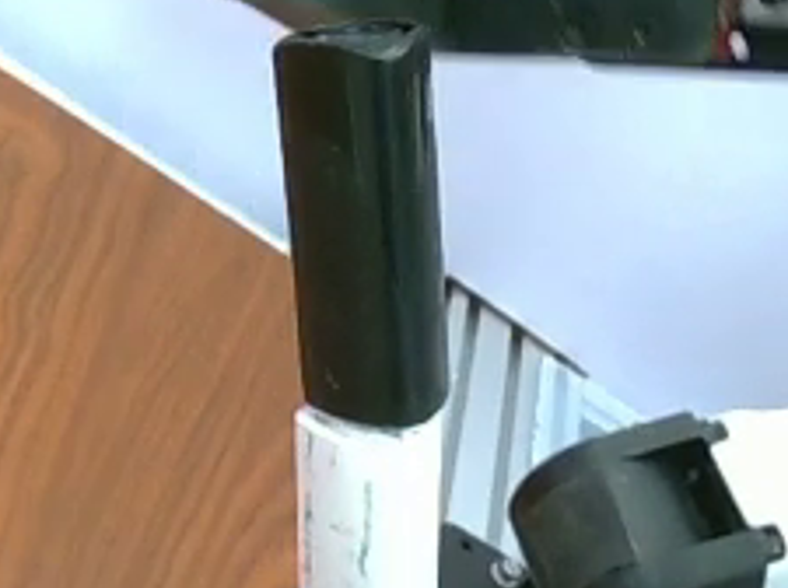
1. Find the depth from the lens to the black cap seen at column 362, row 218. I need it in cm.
That's 10.6 centimeters.
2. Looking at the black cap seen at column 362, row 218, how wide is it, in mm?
roughly 12 millimeters
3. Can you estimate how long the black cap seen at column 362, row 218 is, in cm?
It's 3.2 centimeters long.
